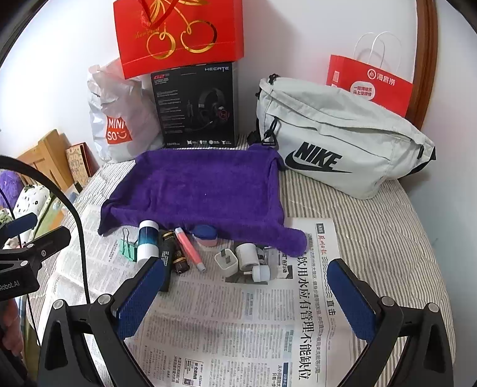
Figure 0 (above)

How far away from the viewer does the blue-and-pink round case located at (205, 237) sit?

0.270 m

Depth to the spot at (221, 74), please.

0.375 m

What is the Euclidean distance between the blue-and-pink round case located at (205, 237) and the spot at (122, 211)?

0.174 m

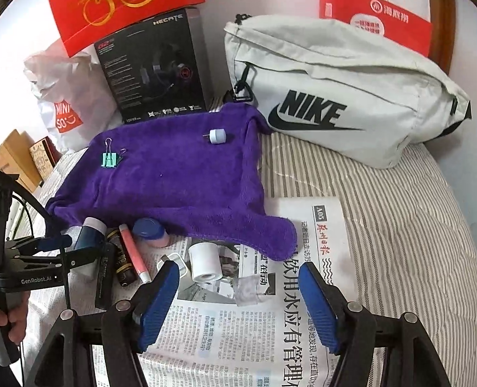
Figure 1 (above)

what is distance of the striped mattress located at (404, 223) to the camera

0.203 m

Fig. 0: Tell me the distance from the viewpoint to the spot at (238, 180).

0.401 m

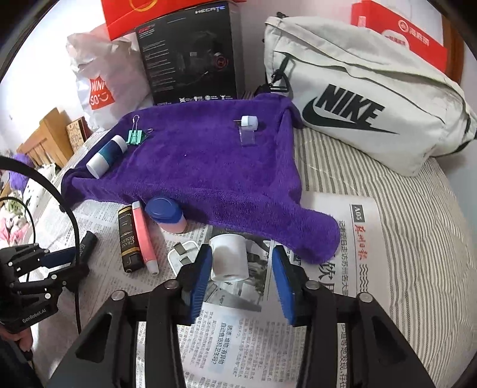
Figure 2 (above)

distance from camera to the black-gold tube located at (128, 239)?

0.156 m

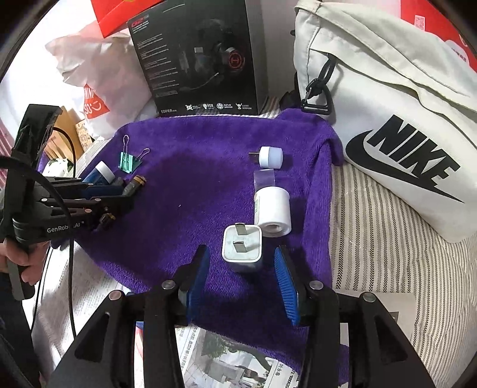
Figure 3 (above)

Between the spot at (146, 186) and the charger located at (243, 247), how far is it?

0.155 m

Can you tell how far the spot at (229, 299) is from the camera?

0.123 m

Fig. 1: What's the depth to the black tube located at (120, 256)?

0.205 m

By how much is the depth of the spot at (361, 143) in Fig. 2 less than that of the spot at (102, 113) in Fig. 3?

0.034 m

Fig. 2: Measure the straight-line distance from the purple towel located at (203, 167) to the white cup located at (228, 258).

0.130 m

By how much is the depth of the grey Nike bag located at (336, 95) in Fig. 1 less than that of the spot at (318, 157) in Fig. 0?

0.122 m

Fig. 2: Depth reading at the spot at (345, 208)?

0.166 m

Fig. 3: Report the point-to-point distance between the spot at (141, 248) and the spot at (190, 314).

0.117 m

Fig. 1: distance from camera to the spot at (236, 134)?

0.327 m

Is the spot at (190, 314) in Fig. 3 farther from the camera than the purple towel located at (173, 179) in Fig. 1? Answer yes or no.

No

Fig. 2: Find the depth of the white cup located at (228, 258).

0.126 m

